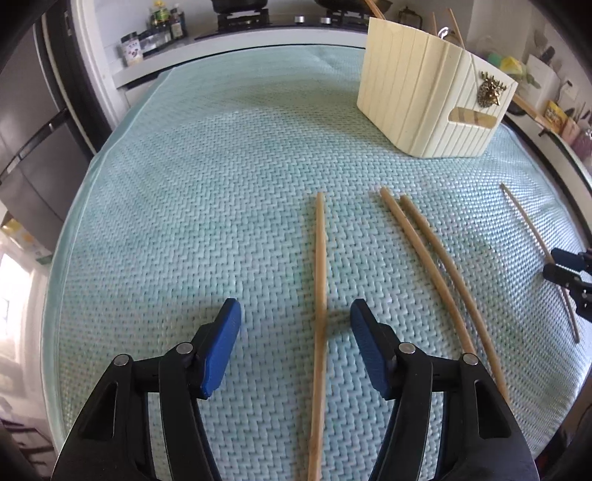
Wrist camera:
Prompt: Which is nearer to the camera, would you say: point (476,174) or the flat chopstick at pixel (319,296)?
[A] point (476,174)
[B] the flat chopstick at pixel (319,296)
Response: B

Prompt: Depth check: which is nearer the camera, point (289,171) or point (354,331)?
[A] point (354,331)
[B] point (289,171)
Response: A

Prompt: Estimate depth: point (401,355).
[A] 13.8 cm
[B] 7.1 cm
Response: B

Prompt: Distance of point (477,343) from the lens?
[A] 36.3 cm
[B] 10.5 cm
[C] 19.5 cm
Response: B

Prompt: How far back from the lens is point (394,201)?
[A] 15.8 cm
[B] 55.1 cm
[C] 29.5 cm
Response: A

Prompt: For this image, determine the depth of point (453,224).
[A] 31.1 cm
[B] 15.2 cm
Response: B

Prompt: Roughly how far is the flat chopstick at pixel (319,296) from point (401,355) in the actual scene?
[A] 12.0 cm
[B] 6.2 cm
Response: B

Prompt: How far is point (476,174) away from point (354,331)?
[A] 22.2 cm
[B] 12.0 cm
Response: A

